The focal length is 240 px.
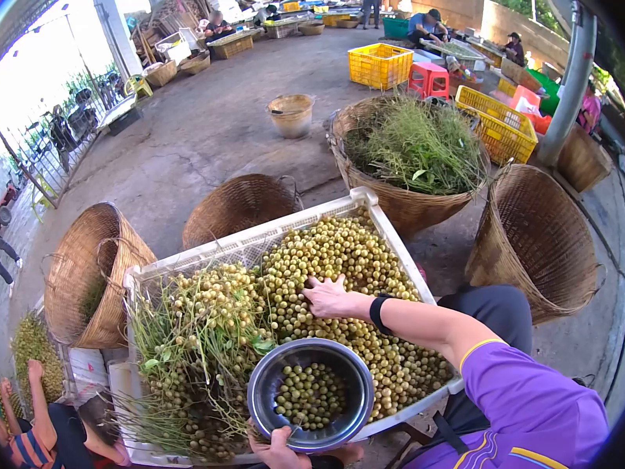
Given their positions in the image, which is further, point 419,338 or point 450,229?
point 450,229

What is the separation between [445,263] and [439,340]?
69.4 cm

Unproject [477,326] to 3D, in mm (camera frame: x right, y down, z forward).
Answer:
(234, 129, 263)

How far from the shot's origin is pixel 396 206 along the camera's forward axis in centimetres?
69.0

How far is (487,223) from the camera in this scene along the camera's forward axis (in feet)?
1.939

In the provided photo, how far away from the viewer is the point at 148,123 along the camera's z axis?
76.57 inches

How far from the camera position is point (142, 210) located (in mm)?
1288

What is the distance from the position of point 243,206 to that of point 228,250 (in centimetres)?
50.9

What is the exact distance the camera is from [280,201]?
1.025 m

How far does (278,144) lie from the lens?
4.485ft

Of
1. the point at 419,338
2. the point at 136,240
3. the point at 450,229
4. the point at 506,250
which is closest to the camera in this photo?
the point at 419,338

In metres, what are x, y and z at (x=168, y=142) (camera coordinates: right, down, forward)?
(-1.242, -0.804, 1.702)

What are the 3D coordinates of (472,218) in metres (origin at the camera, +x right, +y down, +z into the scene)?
(0.779, -0.077, 0.983)

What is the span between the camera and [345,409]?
32.2cm

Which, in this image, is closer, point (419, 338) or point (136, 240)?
point (419, 338)

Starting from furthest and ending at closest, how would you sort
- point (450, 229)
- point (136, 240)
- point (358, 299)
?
point (450, 229) > point (136, 240) > point (358, 299)

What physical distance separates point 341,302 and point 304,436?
270mm

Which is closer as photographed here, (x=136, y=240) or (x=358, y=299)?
(x=358, y=299)

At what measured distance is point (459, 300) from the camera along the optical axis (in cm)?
53.1

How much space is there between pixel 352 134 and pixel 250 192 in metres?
0.532

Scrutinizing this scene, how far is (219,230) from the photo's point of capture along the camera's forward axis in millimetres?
1035

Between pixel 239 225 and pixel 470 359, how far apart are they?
102.0 cm

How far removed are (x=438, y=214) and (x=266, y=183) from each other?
703 mm
